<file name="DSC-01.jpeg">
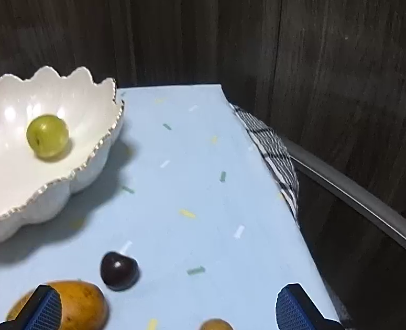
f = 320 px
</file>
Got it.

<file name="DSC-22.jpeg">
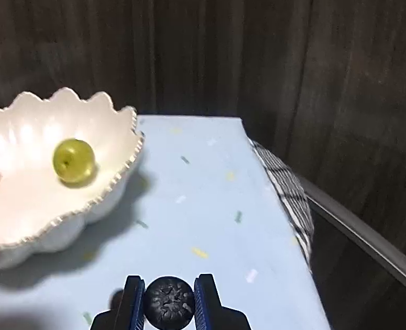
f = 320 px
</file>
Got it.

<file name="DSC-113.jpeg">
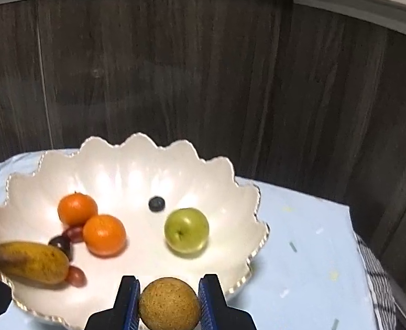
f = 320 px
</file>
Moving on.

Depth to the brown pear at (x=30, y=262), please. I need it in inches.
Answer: 9.5 in
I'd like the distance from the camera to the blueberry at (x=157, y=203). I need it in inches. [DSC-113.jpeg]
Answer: 15.3 in
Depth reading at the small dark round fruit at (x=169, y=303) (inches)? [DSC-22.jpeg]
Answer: 4.0 in
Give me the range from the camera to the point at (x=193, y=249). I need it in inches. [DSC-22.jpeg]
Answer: 11.0 in
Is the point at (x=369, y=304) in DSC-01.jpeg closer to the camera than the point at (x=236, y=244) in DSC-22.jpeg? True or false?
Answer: False
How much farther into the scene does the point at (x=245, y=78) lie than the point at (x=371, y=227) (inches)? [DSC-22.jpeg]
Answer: 4.3 in
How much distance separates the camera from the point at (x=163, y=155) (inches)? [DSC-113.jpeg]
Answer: 16.6 in
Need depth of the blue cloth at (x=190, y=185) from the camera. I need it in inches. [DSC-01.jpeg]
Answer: 12.3 in
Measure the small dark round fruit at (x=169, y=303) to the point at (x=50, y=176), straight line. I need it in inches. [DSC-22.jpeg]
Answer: 11.8 in
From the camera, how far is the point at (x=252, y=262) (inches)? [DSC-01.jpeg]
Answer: 9.6 in
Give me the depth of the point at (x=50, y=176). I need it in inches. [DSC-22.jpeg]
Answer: 13.7 in
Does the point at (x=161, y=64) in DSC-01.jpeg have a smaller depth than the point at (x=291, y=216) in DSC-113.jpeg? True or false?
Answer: False
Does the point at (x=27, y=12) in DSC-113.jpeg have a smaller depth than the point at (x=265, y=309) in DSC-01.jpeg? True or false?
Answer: False
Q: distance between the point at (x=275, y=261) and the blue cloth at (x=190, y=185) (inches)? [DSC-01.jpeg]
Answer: 4.5 in
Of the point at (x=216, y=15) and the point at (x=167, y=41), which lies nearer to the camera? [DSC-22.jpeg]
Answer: The point at (x=216, y=15)
